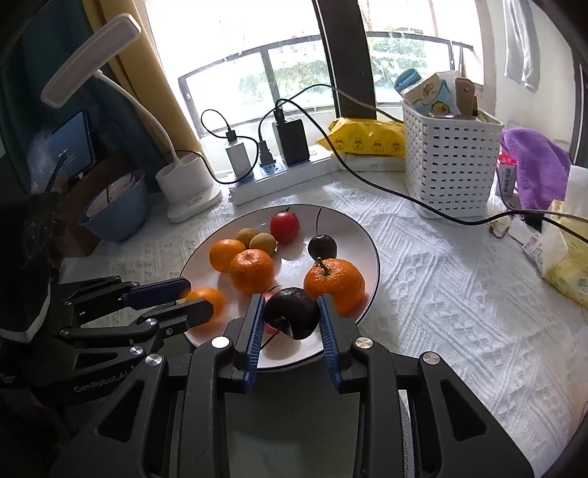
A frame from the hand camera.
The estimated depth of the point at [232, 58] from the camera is 1.298 m.
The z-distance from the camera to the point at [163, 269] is 0.259 m.
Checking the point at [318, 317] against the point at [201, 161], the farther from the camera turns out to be the point at [201, 161].
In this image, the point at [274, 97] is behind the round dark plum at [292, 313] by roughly 1.439 m.
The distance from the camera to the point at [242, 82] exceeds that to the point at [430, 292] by 1.307 m.
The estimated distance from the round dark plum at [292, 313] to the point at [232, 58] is 1.932 m.
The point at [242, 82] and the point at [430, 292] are 1.911 m apart.
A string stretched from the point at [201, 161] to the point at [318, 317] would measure 0.334 m.
